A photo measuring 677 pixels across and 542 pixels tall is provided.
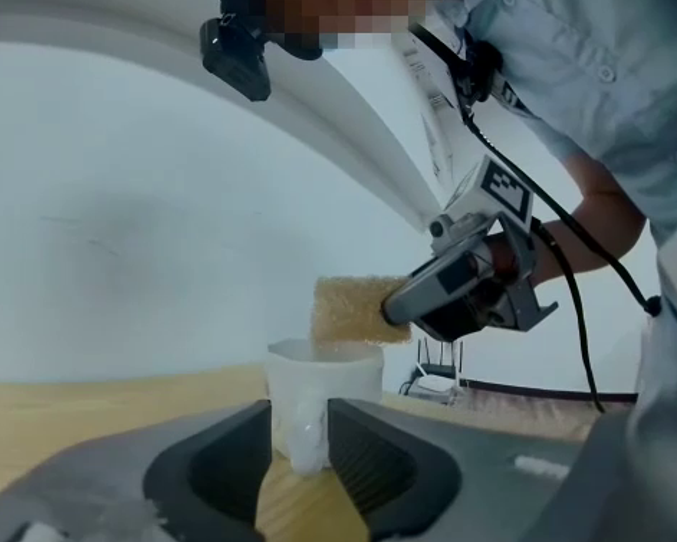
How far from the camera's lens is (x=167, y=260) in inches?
11.49

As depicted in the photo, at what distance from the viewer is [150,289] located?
26.4cm

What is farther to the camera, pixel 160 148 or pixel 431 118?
pixel 431 118

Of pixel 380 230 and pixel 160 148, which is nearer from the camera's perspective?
pixel 160 148

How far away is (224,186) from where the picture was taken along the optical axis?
39.3 centimetres

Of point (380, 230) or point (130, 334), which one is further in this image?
point (380, 230)

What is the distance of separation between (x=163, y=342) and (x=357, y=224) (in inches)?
28.04

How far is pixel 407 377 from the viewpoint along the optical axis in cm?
126.7

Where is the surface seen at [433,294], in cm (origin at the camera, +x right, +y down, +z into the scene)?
(7.0, 1.6, 15.8)

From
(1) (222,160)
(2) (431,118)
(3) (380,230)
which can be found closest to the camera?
(1) (222,160)

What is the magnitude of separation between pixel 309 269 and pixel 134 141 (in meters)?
0.485

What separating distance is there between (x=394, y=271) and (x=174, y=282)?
0.950 m

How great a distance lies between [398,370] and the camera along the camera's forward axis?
1.145 metres

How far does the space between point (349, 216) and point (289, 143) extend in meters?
0.325

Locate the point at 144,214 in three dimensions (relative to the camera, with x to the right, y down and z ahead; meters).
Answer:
(-0.310, -0.100, 0.263)

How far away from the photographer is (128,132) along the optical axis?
9.17 inches

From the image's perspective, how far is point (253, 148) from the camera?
0.457m

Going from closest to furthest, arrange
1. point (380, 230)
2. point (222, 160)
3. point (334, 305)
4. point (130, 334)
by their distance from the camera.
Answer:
1. point (334, 305)
2. point (130, 334)
3. point (222, 160)
4. point (380, 230)

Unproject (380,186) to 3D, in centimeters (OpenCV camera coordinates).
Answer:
(20.7, -40.7, 103.4)

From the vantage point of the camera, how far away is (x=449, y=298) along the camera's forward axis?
0.158 m

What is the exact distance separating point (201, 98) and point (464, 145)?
9.653 ft

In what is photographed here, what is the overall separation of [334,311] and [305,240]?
437mm

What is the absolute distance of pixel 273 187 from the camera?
0.501 meters
